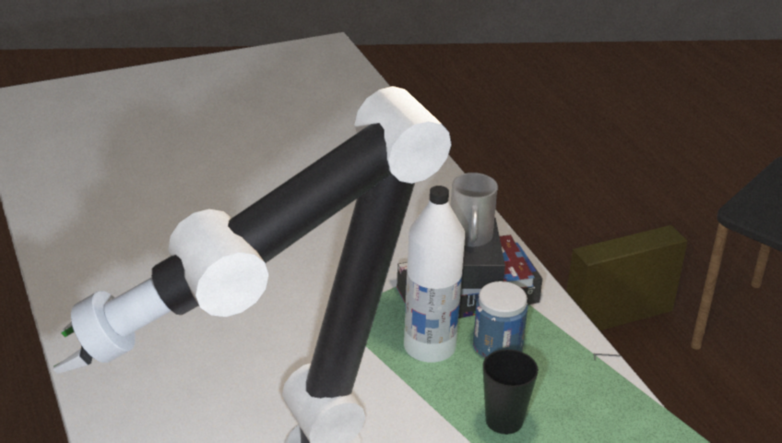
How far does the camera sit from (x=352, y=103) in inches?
104.52

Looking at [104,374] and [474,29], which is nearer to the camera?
[104,374]

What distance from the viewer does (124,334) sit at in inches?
55.52

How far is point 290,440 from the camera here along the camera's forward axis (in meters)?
1.763

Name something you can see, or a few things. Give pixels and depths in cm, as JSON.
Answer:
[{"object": "cup", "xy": [507, 399], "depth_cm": 177.8}, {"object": "jar", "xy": [500, 318], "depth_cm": 191.3}]

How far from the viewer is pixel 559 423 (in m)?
1.857

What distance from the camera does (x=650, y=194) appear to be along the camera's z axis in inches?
159.00

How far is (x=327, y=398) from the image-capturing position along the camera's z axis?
1668mm

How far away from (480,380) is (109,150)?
0.992 meters

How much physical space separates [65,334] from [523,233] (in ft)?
8.241

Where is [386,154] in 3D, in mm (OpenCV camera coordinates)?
(-5, -82, 1465)

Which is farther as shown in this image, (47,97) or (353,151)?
(47,97)

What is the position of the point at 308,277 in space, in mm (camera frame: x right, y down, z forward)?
(-149, 100, 2140)

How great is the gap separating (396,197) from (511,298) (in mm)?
474

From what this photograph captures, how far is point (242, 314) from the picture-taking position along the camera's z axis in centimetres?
205.1

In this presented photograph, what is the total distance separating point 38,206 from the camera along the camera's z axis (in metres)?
2.297

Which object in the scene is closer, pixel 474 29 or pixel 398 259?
pixel 398 259

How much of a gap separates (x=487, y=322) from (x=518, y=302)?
6.0cm
